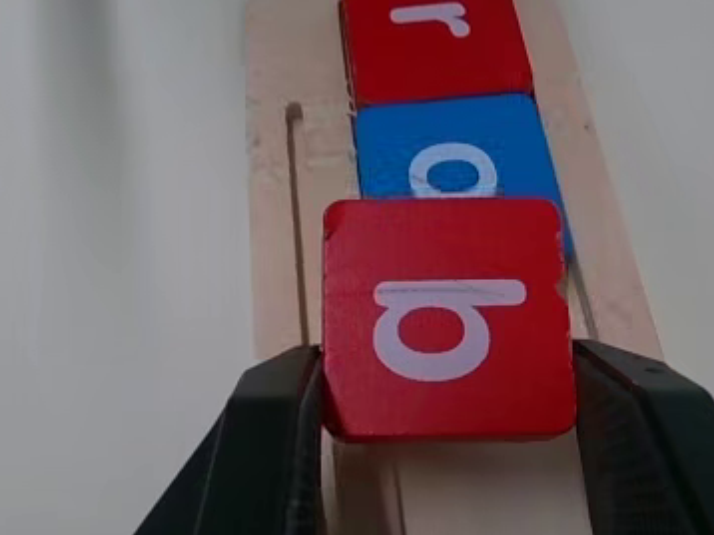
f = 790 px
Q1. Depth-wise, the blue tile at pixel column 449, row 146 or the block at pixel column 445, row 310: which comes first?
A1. It's the block.

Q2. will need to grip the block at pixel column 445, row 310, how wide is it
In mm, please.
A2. Around 30 mm, I'd say.

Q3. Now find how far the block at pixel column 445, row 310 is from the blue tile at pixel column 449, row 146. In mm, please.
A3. Close to 41 mm.

